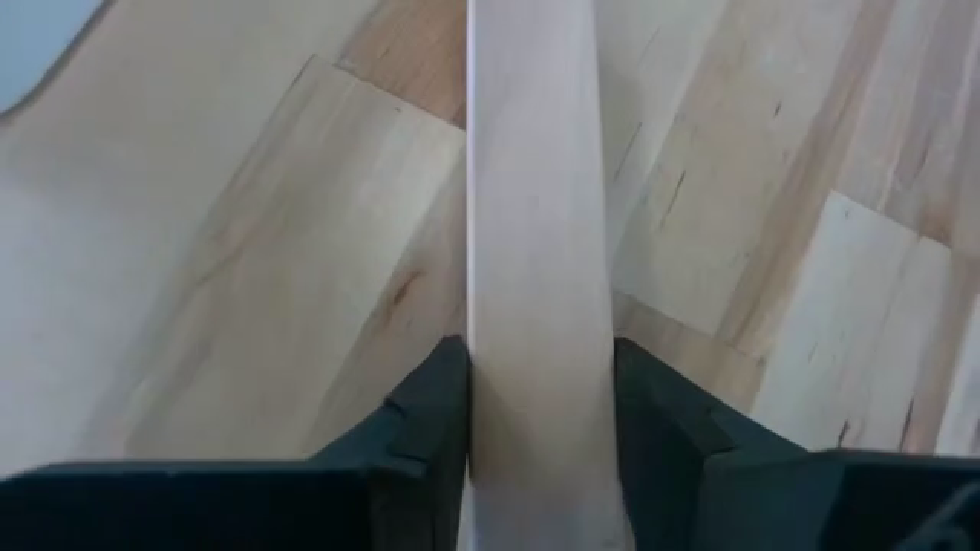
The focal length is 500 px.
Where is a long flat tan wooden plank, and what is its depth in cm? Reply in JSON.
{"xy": [536, 230], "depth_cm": 9.6}
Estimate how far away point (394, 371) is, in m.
0.104
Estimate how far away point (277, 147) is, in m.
0.110
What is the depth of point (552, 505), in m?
0.087
